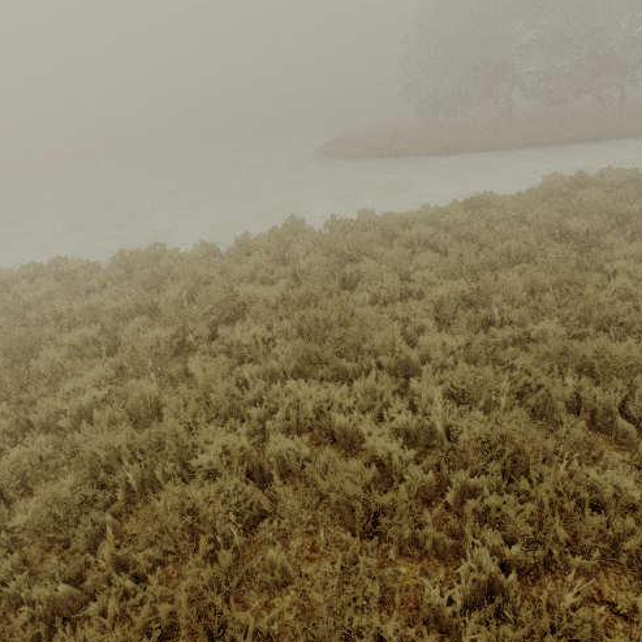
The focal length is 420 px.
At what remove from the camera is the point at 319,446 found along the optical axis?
4.74 meters

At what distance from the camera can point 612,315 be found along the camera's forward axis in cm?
615

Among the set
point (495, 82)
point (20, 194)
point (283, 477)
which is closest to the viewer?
point (283, 477)

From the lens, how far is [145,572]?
131 inches

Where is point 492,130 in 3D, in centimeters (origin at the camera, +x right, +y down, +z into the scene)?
(1145, -1285, 2774)

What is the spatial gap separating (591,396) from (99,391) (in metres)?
5.71

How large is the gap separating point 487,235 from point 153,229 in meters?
12.5

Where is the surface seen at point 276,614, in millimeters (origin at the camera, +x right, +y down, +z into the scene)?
(-345, 2151, 3287)

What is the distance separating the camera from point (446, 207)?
1201 cm

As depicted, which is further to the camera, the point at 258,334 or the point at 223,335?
the point at 223,335

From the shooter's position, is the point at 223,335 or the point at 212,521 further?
the point at 223,335

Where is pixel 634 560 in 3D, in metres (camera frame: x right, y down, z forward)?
(2.19, 1.66, 3.26)

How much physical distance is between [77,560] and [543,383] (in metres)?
4.69

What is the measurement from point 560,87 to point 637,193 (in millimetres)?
24865

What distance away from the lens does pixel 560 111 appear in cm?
3406

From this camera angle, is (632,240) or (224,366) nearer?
(224,366)

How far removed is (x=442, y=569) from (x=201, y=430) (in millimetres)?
2384

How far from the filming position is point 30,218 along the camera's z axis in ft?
68.1

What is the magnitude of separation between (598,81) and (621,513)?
32.3 metres

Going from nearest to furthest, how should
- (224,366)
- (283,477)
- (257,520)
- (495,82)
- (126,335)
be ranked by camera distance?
1. (257,520)
2. (283,477)
3. (224,366)
4. (126,335)
5. (495,82)

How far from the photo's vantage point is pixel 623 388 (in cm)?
484

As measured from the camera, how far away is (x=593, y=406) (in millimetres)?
4594

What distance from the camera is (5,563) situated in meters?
3.48
